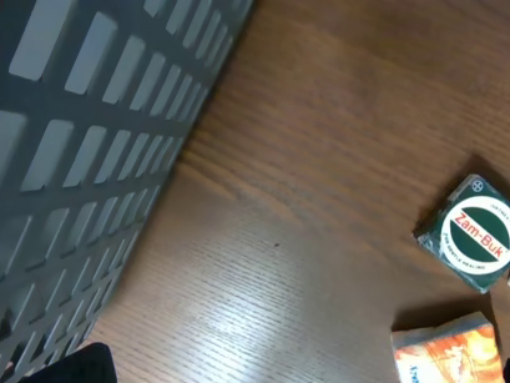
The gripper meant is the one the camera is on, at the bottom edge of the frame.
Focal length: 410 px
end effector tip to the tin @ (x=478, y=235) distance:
0.23 meters.
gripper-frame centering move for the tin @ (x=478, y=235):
0.12 meters right, 0.06 meters down.
